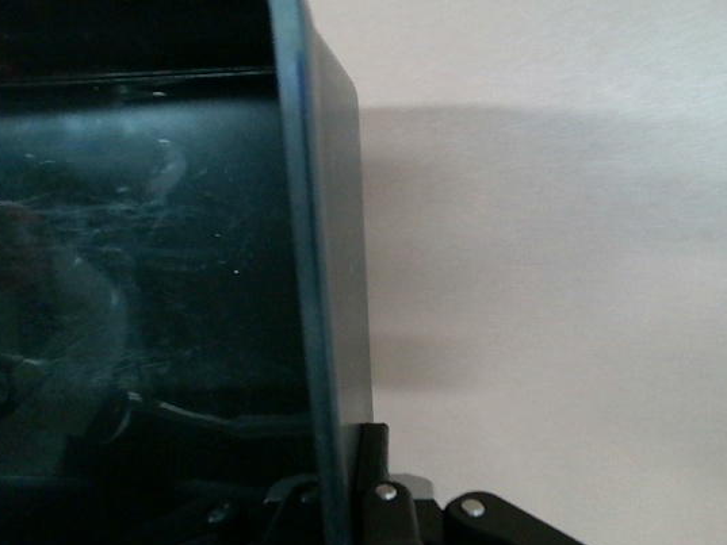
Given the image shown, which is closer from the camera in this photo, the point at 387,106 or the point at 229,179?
the point at 229,179

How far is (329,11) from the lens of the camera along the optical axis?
21.9 cm

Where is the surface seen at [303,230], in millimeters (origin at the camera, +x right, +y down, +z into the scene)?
(-10, -7, 88)

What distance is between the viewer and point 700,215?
0.700ft

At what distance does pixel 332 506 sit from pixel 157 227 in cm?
13.9

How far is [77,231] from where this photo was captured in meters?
0.21

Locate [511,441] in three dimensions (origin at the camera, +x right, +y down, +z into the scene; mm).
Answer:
(72, 82, 251)

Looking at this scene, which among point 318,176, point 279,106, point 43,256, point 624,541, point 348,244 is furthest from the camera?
point 624,541

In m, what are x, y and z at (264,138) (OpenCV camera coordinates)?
(-0.036, -0.049, 0.192)

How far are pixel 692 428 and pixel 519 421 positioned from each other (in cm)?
8.0

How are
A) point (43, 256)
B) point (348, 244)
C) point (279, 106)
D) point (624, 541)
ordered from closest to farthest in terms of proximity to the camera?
1. point (348, 244)
2. point (279, 106)
3. point (43, 256)
4. point (624, 541)

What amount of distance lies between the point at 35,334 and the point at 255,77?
13.8 cm

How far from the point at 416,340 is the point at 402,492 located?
0.13 meters

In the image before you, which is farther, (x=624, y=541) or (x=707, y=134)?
(x=624, y=541)

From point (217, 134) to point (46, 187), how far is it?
7.1cm

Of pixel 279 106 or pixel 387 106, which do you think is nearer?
pixel 279 106

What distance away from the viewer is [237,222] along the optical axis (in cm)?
20.0

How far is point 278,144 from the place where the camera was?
0.19m

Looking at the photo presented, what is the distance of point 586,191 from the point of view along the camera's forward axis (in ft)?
0.72

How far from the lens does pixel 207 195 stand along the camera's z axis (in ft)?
0.65

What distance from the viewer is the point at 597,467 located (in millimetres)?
247

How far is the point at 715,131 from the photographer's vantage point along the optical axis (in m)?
0.20

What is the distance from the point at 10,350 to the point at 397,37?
0.678 feet
